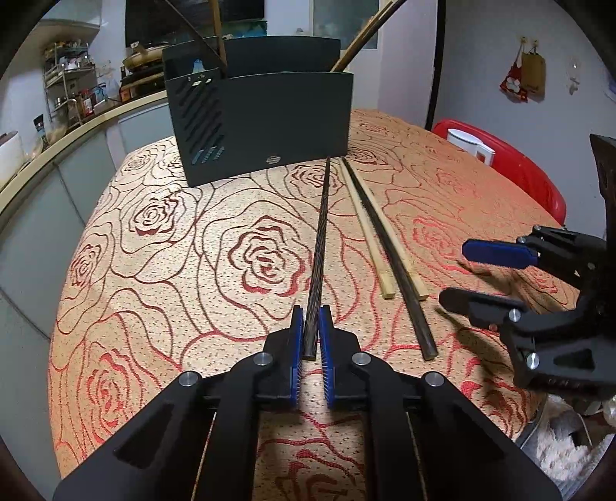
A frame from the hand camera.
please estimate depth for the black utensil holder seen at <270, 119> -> roughly 225 mm
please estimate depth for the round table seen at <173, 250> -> roughly 169 mm
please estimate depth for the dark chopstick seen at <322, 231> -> roughly 185 mm
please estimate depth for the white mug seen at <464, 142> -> roughly 577 mm
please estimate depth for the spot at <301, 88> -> roughly 210 mm
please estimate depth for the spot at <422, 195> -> roughly 232 mm
